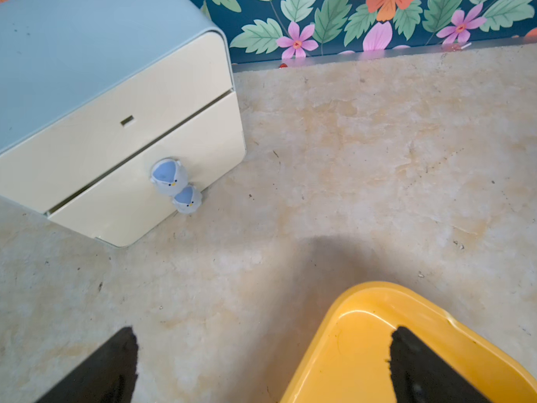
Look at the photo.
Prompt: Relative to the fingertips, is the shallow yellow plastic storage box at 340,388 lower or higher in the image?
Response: lower

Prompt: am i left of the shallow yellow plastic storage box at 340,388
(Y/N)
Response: Y

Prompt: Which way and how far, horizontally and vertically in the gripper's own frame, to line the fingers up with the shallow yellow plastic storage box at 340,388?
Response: right 6.2 centimeters, then down 15.8 centimeters

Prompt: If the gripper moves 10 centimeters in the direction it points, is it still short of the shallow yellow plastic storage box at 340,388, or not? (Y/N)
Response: N

